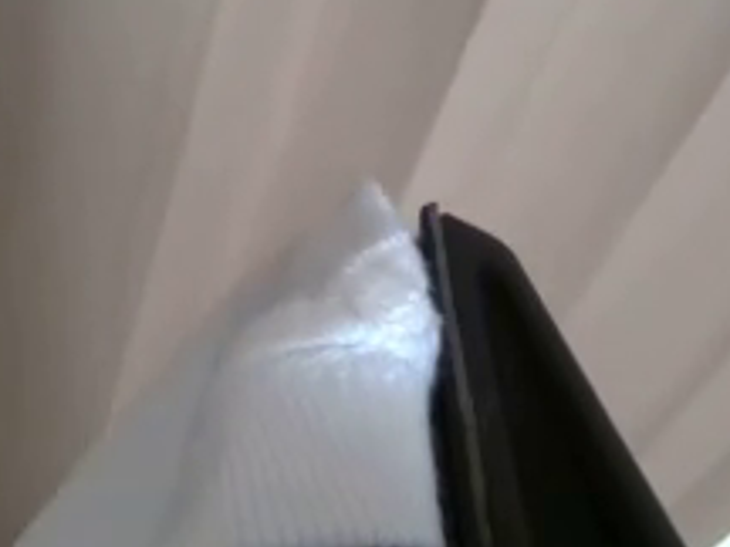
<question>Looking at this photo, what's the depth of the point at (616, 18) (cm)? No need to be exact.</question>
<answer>~68 cm</answer>
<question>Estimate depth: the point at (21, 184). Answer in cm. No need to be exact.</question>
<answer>~70 cm</answer>
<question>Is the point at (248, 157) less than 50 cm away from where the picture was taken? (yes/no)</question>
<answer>no</answer>
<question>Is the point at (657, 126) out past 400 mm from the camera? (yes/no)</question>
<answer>yes</answer>
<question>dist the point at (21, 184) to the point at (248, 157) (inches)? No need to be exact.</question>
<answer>~6 in</answer>
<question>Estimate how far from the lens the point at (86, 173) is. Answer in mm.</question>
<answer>~689 mm</answer>
